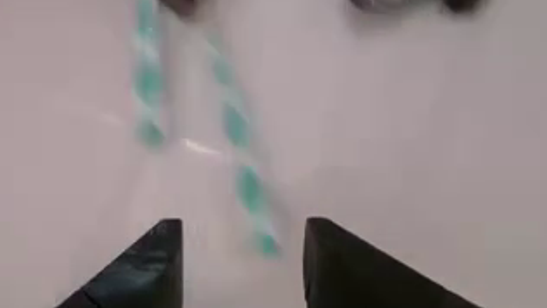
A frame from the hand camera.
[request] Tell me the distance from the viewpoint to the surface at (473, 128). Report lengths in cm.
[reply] 29.4
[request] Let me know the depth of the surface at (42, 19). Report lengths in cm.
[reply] 31.4
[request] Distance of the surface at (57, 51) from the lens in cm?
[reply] 31.2
